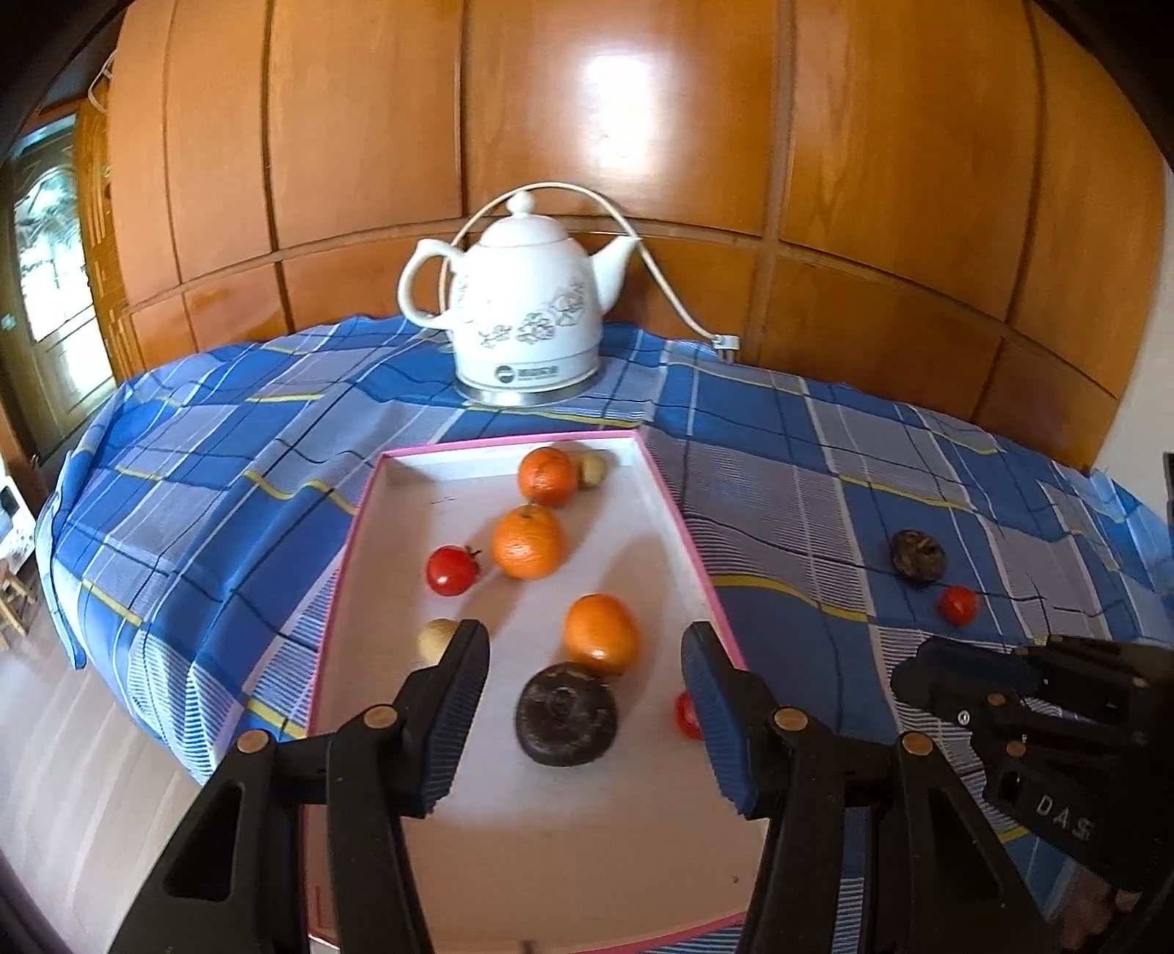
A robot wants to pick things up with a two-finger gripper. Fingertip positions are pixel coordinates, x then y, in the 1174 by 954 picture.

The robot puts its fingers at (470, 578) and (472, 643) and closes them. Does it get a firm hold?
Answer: No

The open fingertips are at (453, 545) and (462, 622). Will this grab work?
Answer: Yes

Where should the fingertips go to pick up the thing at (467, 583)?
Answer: [[437, 627], [472, 539]]

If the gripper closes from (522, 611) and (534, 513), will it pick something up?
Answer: Yes

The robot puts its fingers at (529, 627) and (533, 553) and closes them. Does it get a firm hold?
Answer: No

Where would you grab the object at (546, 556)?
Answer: [[489, 528], [568, 598]]

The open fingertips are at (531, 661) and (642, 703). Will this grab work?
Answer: Yes

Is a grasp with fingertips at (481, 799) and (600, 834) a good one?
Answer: No

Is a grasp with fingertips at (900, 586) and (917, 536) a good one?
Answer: Yes

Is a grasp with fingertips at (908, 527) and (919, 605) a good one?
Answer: Yes

